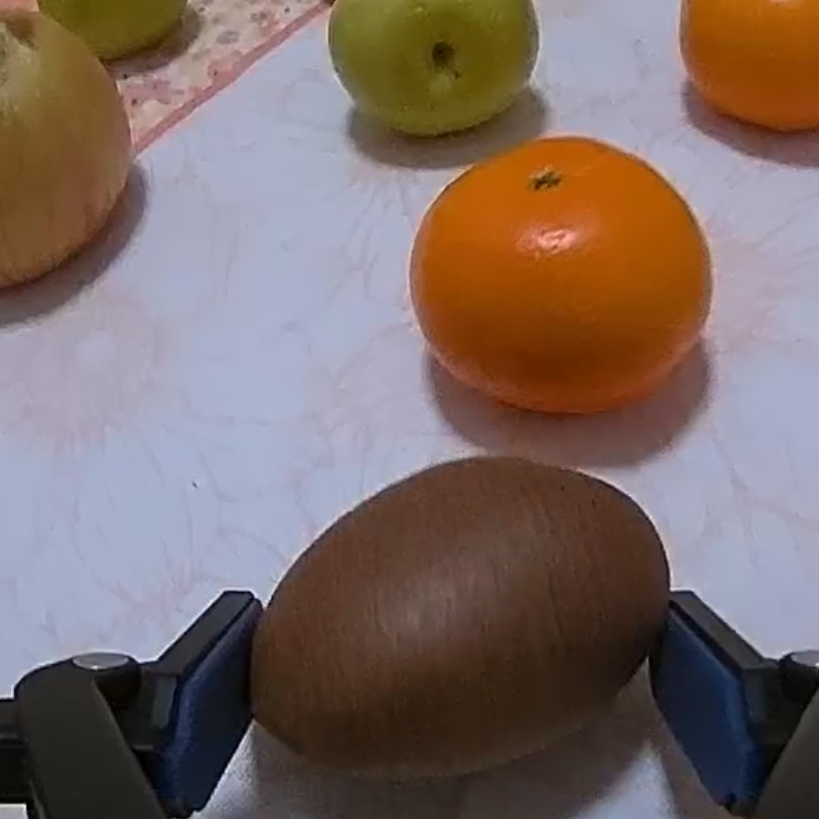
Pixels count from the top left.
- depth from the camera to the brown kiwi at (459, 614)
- 12.1 cm
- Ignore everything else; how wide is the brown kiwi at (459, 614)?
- 5.3 cm
